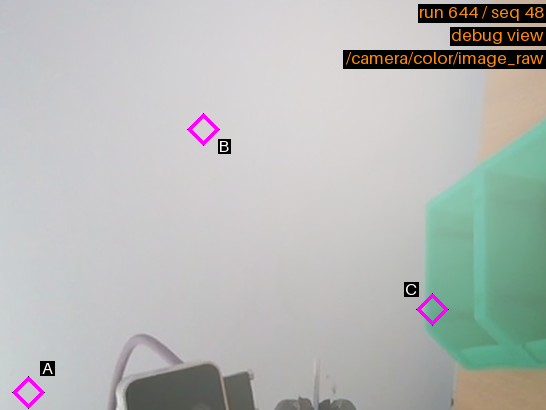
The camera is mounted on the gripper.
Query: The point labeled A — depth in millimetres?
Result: 649 millimetres
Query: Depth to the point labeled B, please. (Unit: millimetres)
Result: 702 millimetres
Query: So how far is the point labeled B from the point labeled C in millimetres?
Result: 346 millimetres
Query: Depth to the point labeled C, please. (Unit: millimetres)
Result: 574 millimetres
